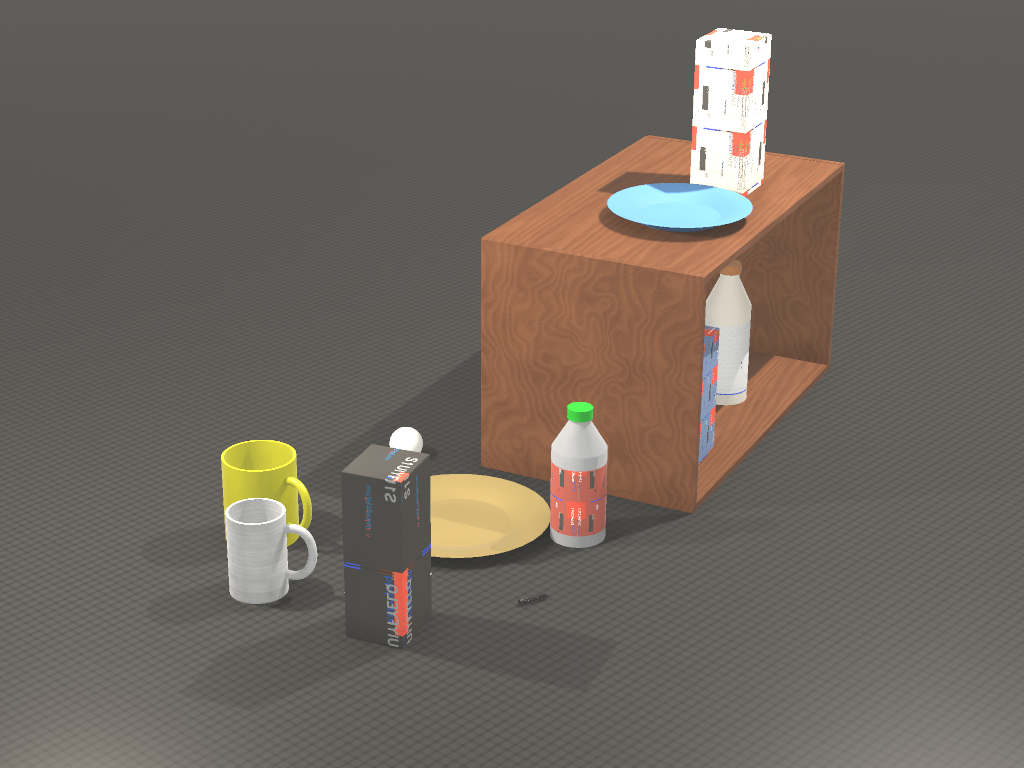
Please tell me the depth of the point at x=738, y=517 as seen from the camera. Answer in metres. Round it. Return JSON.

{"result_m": 2.5}

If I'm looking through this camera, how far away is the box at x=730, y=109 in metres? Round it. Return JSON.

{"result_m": 2.6}

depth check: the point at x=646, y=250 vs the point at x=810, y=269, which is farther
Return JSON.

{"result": "point at x=810, y=269"}

